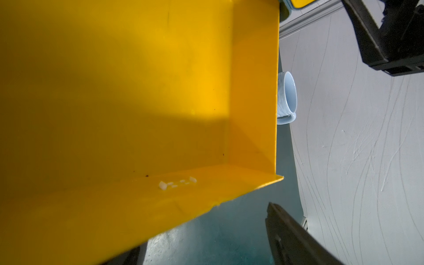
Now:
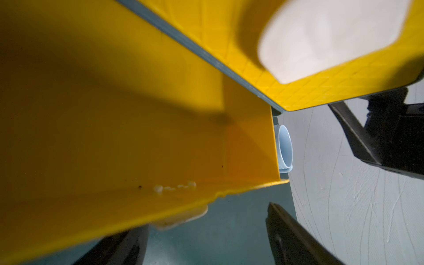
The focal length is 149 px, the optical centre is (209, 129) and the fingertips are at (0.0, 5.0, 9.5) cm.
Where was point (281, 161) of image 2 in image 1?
[284, 105]
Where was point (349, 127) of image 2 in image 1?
[359, 21]
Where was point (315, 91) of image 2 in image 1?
out of view
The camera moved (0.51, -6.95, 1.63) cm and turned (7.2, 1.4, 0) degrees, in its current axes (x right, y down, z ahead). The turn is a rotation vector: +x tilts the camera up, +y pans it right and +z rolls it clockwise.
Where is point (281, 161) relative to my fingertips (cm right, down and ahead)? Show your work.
Match in image 1: (284, 105)
Lens distortion: small, but non-square pixels can throw off triangulation
Depth by eye ≈ 29.8 cm
Right of the camera ≈ 14.3 cm
Down from the camera ≈ 6.1 cm
From the fingertips = (right, down, depth) − fingertips = (14.3, 6.1, 29.8) − (0.0, 5.0, 9.5) = (14.3, 1.1, 20.3) cm
Would closing now pinch that exact spot? no
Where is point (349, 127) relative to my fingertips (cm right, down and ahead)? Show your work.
Match in image 1: (359, 21)
Lens distortion: small
With the camera's turn undone = (359, 21) rotated by (-7.2, -1.4, 0) degrees = (341, 49)
Parallax in y = 49 − 127 = -78 px
Pixels from centre = 49 − 129 = -80 px
Depth = (focal length × move down − pixels from centre × move ahead) ÷ parallax = (149 × (-6.95) − (-80) × 1.63) ÷ (-78) = (-1035.55 − (-130.4)) ÷ (-78) = -905.15 ÷ (-78) = 11.6 cm
Right of the camera = (x − centre x) × depth ÷ focal length = (349 − 209) × 11.6 ÷ 149 = 10.9 cm
Down from the camera = (y − centre y) × depth ÷ focal length = (127 − 129) × 11.6 ÷ 149 = -0.2 cm
From the fingertips = (right, down, depth) − fingertips = (10.9, -0.2, 11.6) − (0.0, 5.0, 9.5) = (10.9, -5.2, 2.1) cm
Would closing now pinch that exact spot? no
